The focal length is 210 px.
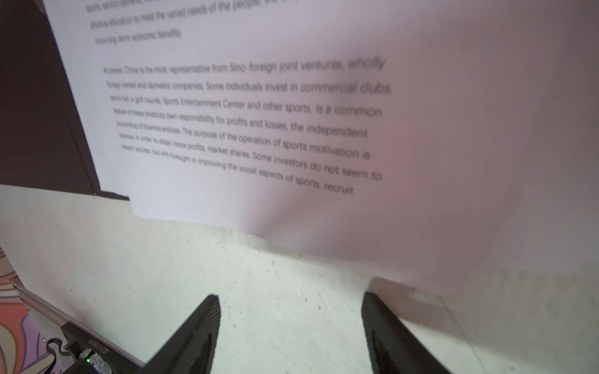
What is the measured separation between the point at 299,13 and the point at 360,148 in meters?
0.05

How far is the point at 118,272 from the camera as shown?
0.20 m

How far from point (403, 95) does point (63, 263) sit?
386mm

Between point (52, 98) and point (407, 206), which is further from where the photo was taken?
point (52, 98)

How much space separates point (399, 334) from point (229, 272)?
98mm

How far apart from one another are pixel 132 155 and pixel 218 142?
6.8 cm

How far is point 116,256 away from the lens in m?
0.19

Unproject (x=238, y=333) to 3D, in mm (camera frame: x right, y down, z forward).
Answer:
(-36, 99, 151)

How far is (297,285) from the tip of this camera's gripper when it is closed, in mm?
19

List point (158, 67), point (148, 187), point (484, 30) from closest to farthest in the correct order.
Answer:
1. point (484, 30)
2. point (158, 67)
3. point (148, 187)

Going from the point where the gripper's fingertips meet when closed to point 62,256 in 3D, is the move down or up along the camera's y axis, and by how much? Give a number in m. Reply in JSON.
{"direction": "down", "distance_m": 0.027}

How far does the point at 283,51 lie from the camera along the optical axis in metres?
0.08

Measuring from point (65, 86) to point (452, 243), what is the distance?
224mm

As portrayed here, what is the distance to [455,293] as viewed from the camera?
0.08 m

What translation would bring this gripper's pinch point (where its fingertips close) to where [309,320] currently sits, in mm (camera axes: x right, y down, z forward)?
(13, 20, 23)

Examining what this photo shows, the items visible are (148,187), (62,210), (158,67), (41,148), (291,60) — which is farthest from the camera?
(62,210)

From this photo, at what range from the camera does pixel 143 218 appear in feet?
0.49

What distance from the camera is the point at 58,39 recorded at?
12.2 centimetres

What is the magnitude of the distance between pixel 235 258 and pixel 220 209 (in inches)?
1.21

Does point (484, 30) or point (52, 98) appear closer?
point (484, 30)

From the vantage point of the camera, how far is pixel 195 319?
0.08m

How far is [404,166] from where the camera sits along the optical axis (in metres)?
0.07

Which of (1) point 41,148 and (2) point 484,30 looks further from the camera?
(1) point 41,148

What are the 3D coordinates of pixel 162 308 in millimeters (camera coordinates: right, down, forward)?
(-113, 102, 187)

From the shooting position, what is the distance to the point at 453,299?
3.23 inches

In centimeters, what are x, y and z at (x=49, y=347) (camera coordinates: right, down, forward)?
(-37.9, 23.9, 33.0)

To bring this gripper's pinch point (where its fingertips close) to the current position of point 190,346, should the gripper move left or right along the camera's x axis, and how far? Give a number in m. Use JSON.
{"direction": "left", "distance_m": 0.030}
